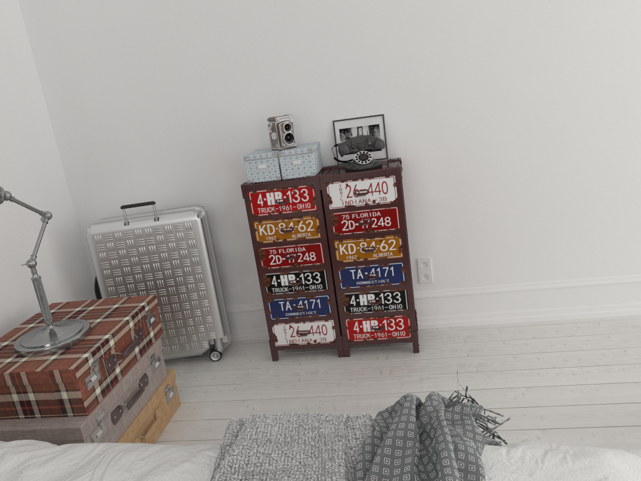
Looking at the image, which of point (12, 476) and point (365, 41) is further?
point (365, 41)

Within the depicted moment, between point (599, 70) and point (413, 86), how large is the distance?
84 centimetres

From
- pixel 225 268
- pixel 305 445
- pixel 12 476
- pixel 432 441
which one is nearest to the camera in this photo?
pixel 432 441

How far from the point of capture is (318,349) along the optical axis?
293 cm

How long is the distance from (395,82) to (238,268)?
129cm

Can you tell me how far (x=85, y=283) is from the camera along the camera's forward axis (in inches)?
124

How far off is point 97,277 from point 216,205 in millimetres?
709

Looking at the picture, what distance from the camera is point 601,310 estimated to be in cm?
284

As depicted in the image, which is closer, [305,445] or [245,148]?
[305,445]

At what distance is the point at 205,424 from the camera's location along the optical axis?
2.41 m

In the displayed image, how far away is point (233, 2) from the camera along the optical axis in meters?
2.67

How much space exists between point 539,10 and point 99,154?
2.30m

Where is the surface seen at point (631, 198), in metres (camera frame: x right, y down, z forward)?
(1.50, -0.20, 2.67)

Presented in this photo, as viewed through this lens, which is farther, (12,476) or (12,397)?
(12,397)

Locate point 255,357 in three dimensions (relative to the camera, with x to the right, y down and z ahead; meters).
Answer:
(-0.35, 0.62, 2.94)

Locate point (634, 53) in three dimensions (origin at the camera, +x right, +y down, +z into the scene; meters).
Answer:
(1.41, -0.84, 2.49)

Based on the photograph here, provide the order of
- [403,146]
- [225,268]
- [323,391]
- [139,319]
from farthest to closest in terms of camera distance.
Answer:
[225,268], [403,146], [323,391], [139,319]

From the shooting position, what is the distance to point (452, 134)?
2.70 m

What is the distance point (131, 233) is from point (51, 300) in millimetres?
564

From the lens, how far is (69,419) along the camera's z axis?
1888 mm

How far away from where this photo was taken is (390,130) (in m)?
2.74

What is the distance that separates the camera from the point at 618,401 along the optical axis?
7.10 ft

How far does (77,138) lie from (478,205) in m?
2.14
